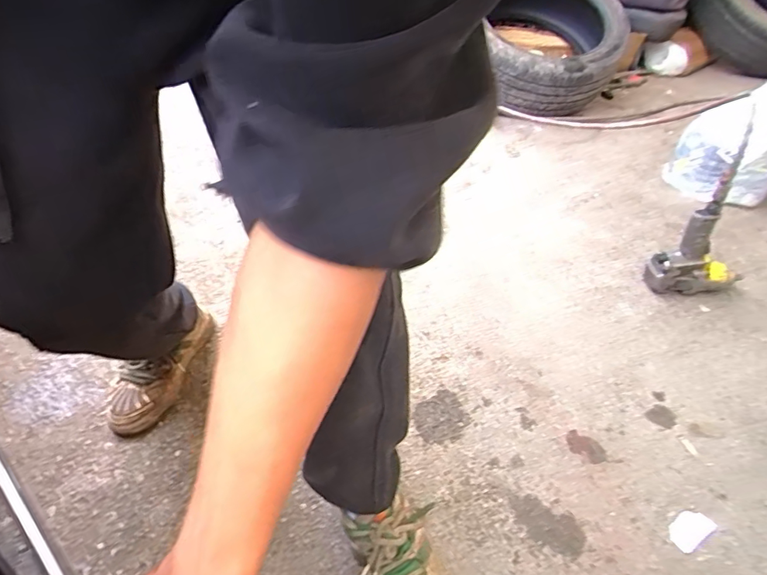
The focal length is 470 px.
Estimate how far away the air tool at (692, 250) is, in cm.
97.5
